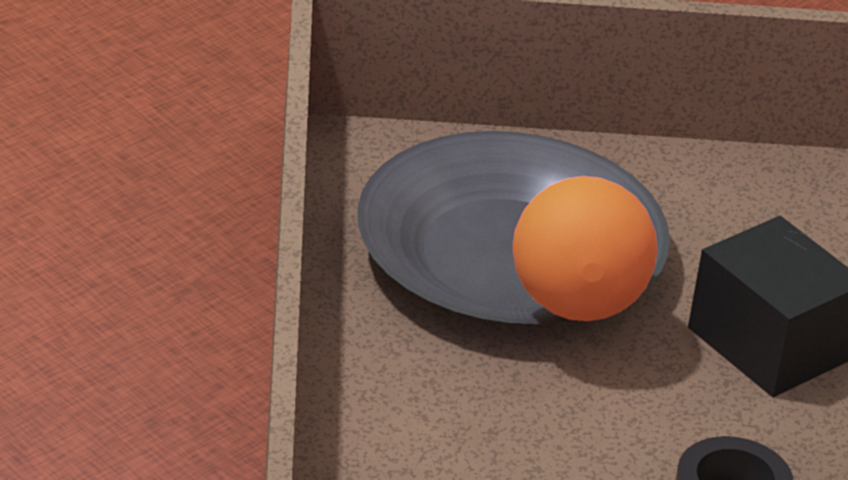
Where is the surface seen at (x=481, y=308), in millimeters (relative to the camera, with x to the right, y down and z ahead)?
(25, 30, 1263)

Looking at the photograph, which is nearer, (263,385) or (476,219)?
(263,385)

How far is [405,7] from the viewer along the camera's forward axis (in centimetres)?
135.3

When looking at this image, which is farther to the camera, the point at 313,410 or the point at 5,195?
the point at 5,195

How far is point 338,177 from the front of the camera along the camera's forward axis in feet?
4.433

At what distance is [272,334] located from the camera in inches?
49.68

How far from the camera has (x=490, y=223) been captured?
1.327 m

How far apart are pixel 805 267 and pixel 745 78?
0.152 meters

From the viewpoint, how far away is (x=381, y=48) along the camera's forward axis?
4.484 ft

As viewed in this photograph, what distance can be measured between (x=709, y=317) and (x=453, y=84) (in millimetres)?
188

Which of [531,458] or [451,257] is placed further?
[451,257]

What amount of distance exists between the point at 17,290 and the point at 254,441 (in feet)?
0.456

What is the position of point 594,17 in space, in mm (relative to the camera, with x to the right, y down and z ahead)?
(79, -103, 1357)

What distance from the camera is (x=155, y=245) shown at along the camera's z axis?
1305 mm

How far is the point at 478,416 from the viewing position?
1227 millimetres

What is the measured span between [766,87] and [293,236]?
0.293 m

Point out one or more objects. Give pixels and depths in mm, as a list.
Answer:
- plate (472, 215): 1330 mm

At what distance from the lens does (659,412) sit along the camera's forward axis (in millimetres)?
1239
